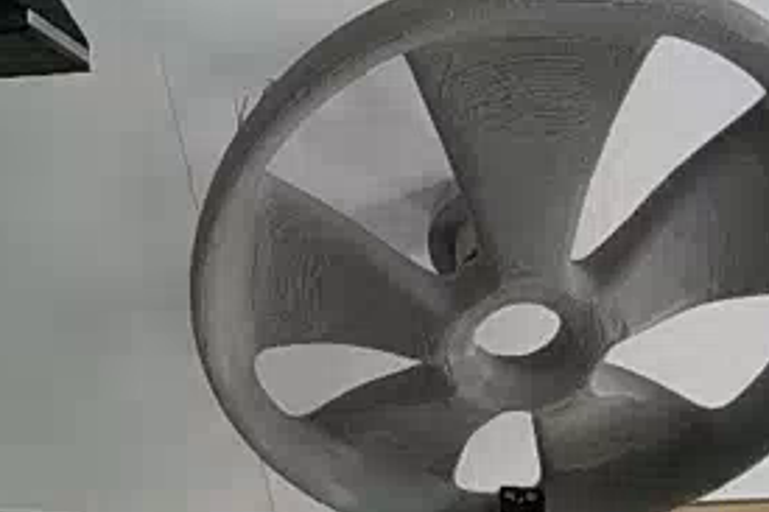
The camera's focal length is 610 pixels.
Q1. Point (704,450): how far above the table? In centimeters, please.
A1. It's 15.6 centimeters up.

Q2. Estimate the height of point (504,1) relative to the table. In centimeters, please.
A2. Its height is 22.0 centimeters.

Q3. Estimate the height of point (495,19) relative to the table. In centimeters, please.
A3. Its height is 21.6 centimeters.

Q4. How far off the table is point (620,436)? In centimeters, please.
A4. Its height is 14.5 centimeters.

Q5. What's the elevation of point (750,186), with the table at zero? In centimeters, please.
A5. Its height is 17.4 centimeters.

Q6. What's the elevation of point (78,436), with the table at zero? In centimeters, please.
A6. It's 0.0 centimeters up.

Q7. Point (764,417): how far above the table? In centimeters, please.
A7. It's 16.6 centimeters up.

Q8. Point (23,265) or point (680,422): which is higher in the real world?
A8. Point (680,422) is higher.

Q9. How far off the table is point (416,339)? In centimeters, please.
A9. Its height is 18.5 centimeters.

